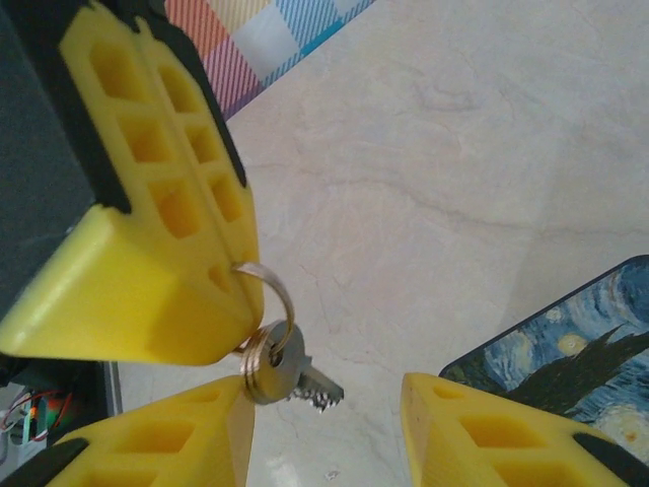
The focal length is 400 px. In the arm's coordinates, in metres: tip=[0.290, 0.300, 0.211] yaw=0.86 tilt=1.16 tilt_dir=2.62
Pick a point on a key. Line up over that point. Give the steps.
Key: at (280, 375)
Going straight down, the gripper lands at: (326, 395)
Error right in the picture ≈ -0.004 m
Error up in the picture ≈ 0.000 m
Picture right, in the arm's axes = (cos(yaw), sin(yaw)) = (cos(0.86), sin(0.86)) = (0.652, 0.758)
Picture up, in the arm's axes = (-sin(yaw), cos(yaw)) = (-0.758, 0.652)
Move = error right * picture right + error up * picture up = -0.004 * (0.652, 0.758) + 0.000 * (-0.758, 0.652) = (-0.003, -0.003) m
New position = tip + move = (0.290, 0.300) + (-0.003, -0.003) = (0.287, 0.297) m
Distance to move = sqrt((-0.003)^2 + (-0.003)^2) = 0.004 m
Lined up already (within 0.02 m)? 0.004 < 0.02, so yes
